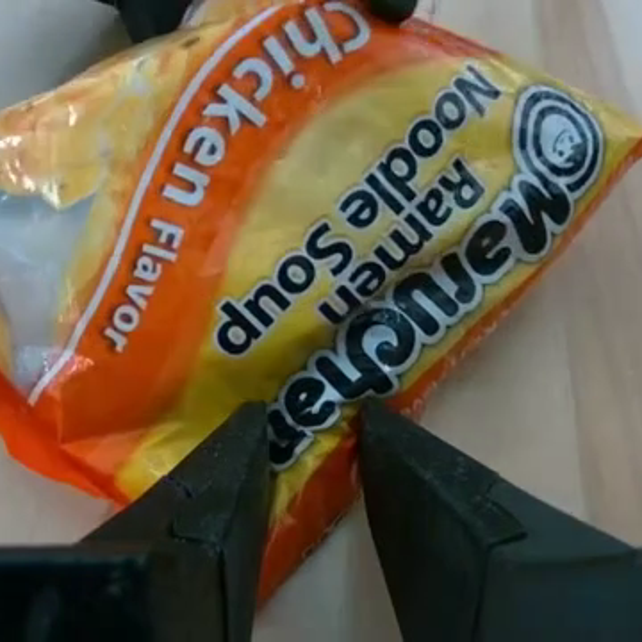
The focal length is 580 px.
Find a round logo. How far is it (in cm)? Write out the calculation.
Pixel: (560, 152)
Opposite edges: (516, 115), (601, 164)
Span in the image = √((601 − 516)² + (164 − 115)²) = 98 px
Actual span ≈ 2.1 cm
Depth = focal length × actual span ÷ span in the image = 580 × 2.1 ÷ 98 = 12.4 cm
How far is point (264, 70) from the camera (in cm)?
10.9
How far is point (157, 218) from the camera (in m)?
0.104
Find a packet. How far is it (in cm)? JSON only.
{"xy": [250, 222], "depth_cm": 10.5}
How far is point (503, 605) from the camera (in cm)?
5.5
